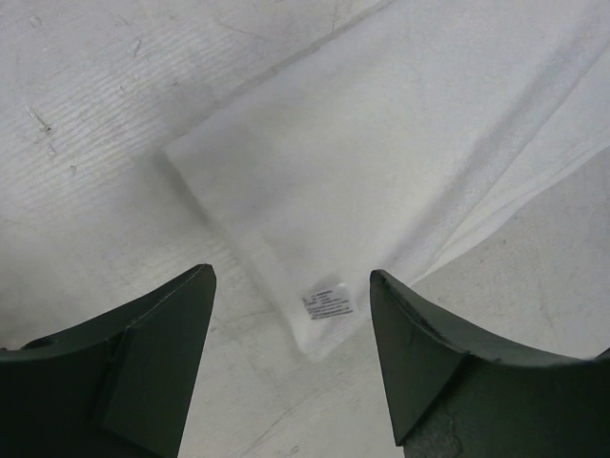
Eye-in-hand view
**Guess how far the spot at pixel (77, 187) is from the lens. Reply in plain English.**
About 19.4 cm from the camera.

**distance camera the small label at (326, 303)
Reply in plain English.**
Somewhere near 26.2 cm.

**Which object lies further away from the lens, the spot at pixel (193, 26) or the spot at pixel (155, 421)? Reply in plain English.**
That's the spot at pixel (193, 26).

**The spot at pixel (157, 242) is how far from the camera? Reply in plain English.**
The spot at pixel (157, 242) sits about 21.5 cm away.

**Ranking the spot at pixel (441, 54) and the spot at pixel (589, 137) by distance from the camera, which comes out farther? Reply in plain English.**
My answer is the spot at pixel (589, 137).

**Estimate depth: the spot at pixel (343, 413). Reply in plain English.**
Roughly 29.8 cm from the viewpoint.

